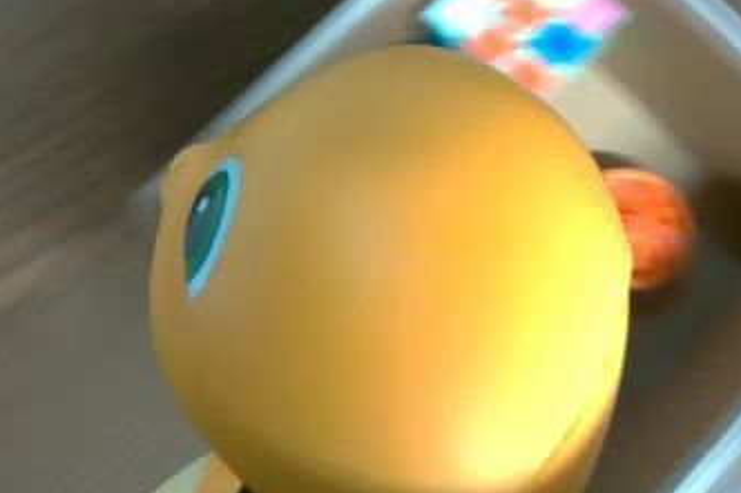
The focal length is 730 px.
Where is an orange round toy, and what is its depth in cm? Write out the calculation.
Location: (652, 208)
Opposite edges: (641, 171), (669, 279)
Size in the image = sqrt((669 - 641)**2 + (279 - 171)**2) = 112 px
Real size ~ 4.7 cm
Distance = focal length * real size / size in the image = 730 * 4.7 / 112 = 30.6 cm
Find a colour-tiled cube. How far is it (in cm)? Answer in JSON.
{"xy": [530, 14], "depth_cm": 29.2}
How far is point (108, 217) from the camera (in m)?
0.333
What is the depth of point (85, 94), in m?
0.345
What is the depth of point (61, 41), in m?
0.349
